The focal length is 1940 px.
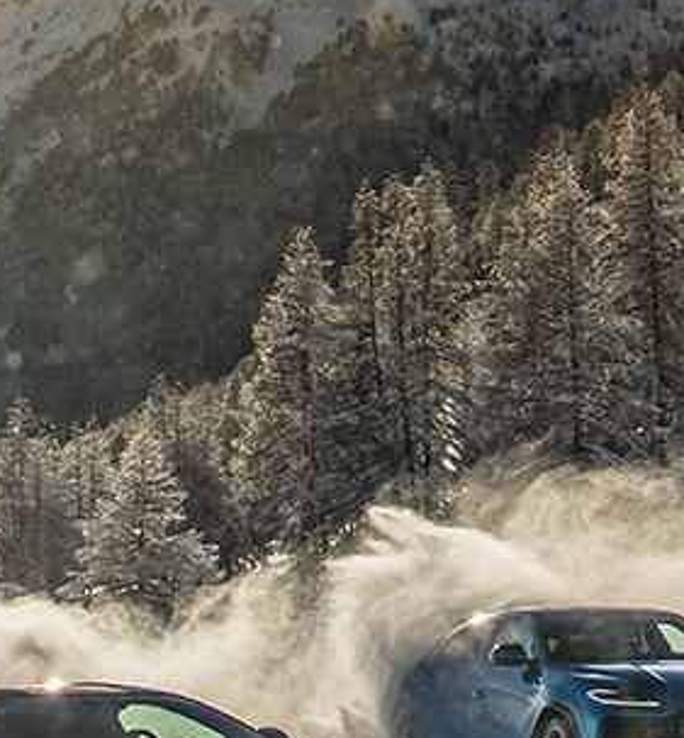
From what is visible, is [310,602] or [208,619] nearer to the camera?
[310,602]

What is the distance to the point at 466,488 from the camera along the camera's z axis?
47.3m

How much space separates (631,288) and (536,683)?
3501 cm

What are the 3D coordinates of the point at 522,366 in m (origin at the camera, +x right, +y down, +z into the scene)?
(4.38, -0.05, 47.48)

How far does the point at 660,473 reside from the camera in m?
45.0

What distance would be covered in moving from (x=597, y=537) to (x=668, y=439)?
28.1 ft

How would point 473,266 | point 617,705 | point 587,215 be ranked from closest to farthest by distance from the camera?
1. point 617,705
2. point 587,215
3. point 473,266

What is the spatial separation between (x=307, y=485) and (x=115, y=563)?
7536mm

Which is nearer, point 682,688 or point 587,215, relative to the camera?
point 682,688

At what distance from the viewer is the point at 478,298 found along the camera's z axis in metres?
51.7

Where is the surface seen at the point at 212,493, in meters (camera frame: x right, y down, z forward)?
(-5.23, 5.04, 78.34)

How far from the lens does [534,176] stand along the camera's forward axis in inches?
2992

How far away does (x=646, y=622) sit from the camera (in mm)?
15345

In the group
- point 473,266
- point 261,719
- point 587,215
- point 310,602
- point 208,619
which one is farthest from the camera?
point 473,266

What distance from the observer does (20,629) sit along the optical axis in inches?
884

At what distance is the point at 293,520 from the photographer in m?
50.6

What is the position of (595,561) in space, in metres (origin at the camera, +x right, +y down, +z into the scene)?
(4.29, 3.27, 33.07)

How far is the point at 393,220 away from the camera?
51.9 metres

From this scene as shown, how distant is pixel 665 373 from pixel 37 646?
29.3 metres

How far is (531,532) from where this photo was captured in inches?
1655

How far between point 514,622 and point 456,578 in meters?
8.10

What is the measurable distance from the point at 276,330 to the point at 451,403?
5.52 m

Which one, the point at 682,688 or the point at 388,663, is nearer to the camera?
the point at 682,688
